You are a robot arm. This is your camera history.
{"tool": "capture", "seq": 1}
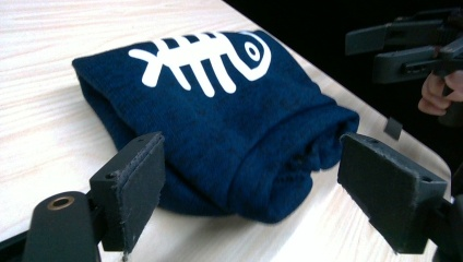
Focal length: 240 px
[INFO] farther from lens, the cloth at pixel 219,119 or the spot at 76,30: The spot at 76,30
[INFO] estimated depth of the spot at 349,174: 90mm
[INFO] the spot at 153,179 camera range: 84mm
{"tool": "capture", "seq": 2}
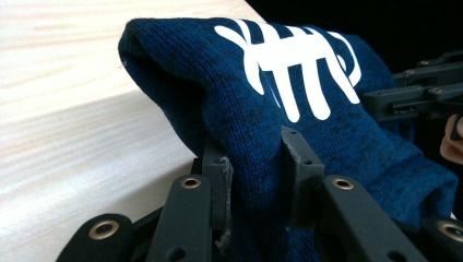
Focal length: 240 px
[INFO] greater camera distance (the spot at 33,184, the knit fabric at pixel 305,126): The spot at 33,184
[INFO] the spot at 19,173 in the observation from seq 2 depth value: 142mm
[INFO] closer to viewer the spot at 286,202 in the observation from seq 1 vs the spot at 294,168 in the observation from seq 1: The spot at 286,202 in the observation from seq 1
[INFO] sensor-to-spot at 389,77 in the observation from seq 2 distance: 192mm
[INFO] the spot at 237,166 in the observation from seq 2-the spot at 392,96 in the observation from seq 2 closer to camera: The spot at 237,166 in the observation from seq 2
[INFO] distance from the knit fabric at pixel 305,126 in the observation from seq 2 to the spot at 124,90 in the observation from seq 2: 158mm
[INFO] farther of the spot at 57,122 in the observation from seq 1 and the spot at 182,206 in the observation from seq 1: The spot at 57,122 in the observation from seq 1
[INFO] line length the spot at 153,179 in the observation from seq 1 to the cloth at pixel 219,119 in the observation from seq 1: 99mm
